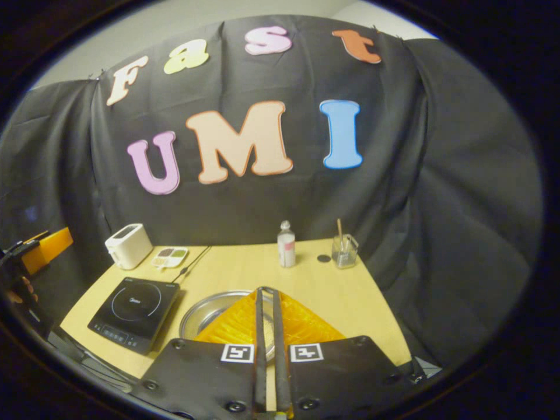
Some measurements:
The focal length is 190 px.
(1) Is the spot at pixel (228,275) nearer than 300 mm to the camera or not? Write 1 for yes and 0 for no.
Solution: 0
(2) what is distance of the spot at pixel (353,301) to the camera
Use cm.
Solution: Around 43.7 cm.
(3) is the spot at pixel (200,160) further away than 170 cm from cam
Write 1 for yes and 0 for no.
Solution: 0
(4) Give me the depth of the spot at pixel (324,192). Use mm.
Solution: The camera is 778 mm from the spot at pixel (324,192).
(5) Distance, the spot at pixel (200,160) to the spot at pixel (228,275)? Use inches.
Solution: Looks like 20.8 in.
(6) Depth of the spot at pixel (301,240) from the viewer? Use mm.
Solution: 838 mm from the camera.
